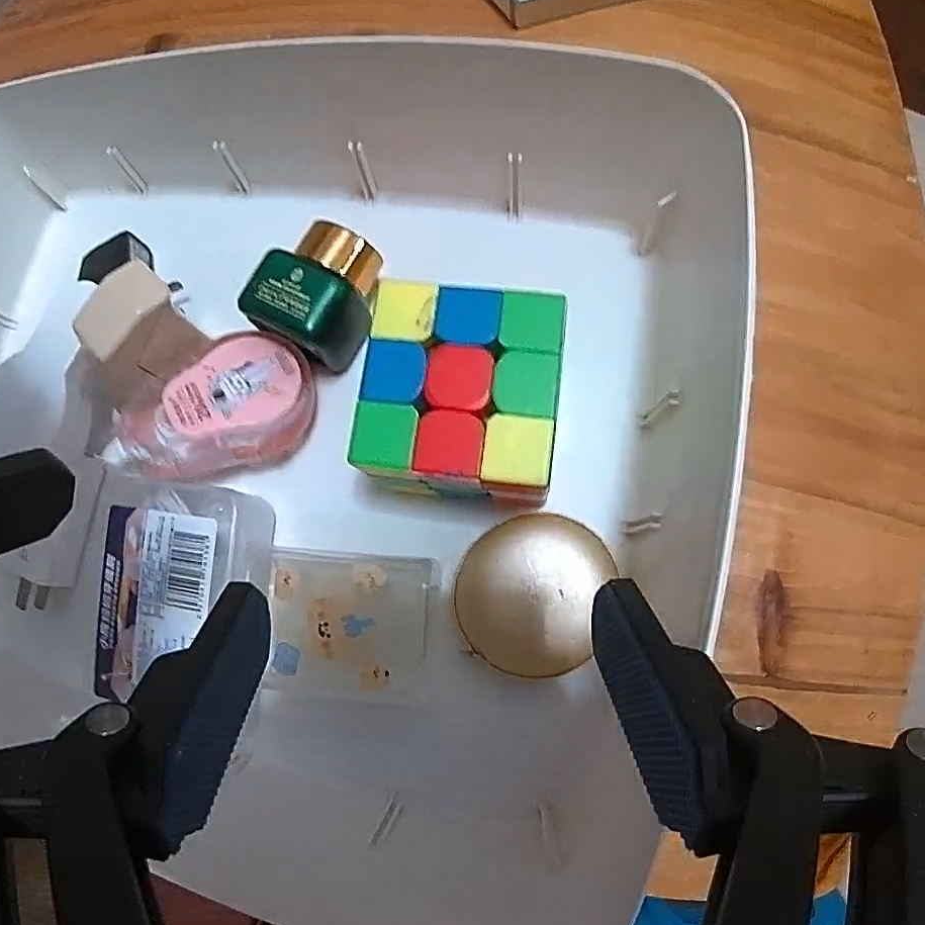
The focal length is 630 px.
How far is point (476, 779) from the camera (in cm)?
18.5
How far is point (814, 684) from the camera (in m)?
0.176
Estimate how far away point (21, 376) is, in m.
0.192
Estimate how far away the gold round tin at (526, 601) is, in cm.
18.8
